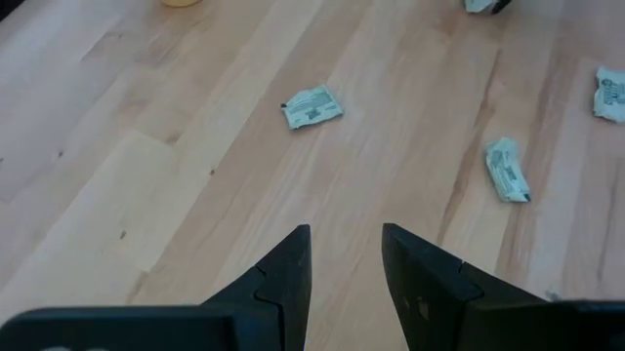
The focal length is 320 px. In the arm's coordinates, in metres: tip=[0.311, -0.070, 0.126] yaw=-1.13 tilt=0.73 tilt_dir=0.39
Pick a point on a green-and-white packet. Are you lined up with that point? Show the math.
Green-and-white packet: at (502, 150)
Where the gripper would land if lowered straight down: (321, 271)
Error right in the image ~ 0.153 m
Error up in the image ~ 0.098 m
Image right, in the arm's axes = (cos(yaw), sin(yaw)) = (cos(-1.13), sin(-1.13)) = (0.427, -0.904)
Image up, in the arm's axes = (-sin(yaw), cos(yaw)) = (0.904, 0.427)
Move = error right * image right + error up * image up = 0.153 * (0.427, -0.904) + 0.098 * (0.904, 0.427) = (0.154, -0.096) m
New position = tip + move = (0.311, -0.070) + (0.154, -0.096) = (0.465, -0.166) m
Length of the move = sqrt(0.154**2 + (-0.096)**2) = 0.181 m
Lined up (within 0.02 m)? 0.181 >= 0.02, so no
